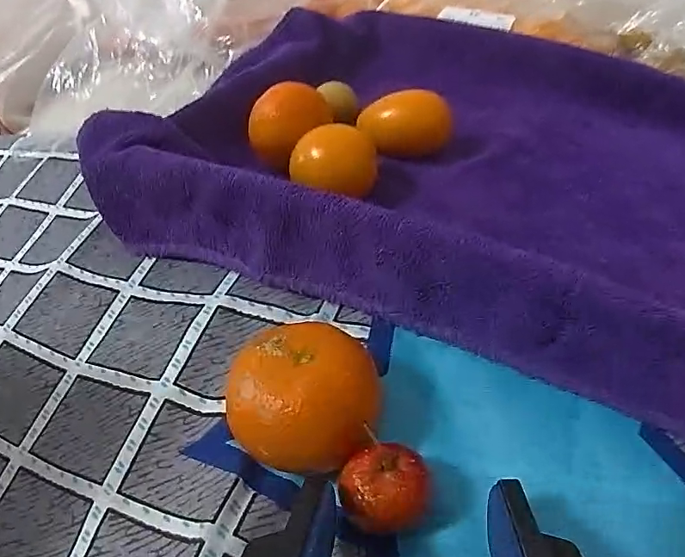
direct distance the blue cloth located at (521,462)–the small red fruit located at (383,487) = 1.7 inches
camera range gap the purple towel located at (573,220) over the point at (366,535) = 2.9 inches
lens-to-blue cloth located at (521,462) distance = 5.1 inches
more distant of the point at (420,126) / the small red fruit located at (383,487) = the point at (420,126)
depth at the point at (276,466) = 4.9 inches
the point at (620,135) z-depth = 9.8 inches
